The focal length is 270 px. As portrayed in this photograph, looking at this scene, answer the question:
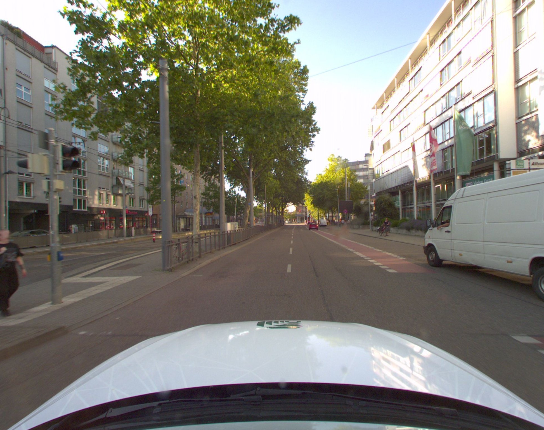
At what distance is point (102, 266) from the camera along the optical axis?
9.92 meters

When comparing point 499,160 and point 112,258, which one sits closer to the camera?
point 112,258

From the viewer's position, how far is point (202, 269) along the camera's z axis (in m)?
8.62

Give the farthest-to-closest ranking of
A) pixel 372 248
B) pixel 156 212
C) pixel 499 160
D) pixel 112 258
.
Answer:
1. pixel 156 212
2. pixel 499 160
3. pixel 372 248
4. pixel 112 258

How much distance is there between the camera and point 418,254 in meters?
11.8

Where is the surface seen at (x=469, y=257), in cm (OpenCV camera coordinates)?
(522, 112, 710)

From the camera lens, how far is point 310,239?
884 inches

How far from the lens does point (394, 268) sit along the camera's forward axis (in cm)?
835

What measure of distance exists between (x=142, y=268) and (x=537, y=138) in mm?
30252

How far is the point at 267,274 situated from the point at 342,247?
8.28 m

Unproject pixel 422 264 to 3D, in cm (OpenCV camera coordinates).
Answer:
(516, 167, 923)

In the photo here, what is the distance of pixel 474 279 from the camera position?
6.79 metres

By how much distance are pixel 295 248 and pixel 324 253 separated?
244 cm

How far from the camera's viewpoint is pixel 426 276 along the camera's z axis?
7.16 metres

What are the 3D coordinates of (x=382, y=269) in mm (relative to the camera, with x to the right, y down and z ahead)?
(3379, 1660, 8263)

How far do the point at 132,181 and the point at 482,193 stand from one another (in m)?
54.4

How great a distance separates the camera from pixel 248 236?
73.2 feet

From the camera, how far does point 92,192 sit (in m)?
40.5

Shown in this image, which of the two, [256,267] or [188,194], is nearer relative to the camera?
[256,267]

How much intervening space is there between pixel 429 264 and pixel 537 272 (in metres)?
4.04

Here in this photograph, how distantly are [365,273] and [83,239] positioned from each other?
83.1 feet

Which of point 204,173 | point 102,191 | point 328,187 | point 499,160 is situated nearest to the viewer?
point 499,160

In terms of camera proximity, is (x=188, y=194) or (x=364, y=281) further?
(x=188, y=194)
